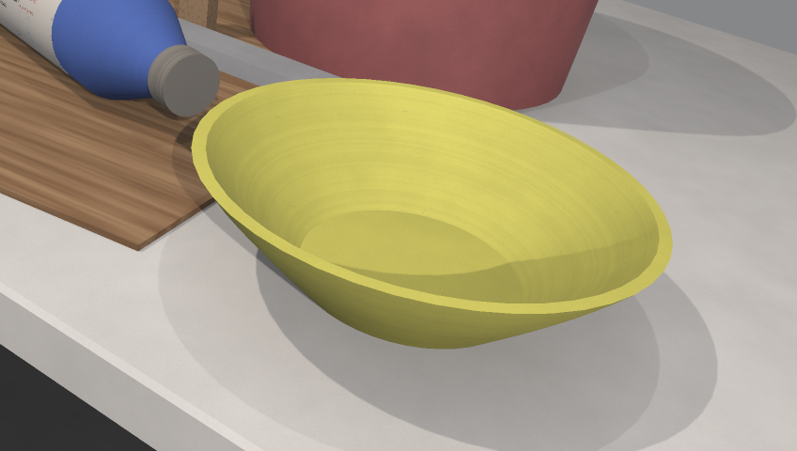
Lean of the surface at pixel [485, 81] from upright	5 deg
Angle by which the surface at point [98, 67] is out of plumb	10 deg
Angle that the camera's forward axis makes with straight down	61 deg
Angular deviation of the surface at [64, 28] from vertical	14 deg
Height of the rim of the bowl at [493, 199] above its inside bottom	4.5 centimeters
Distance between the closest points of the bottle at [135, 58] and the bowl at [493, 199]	4.0 centimeters
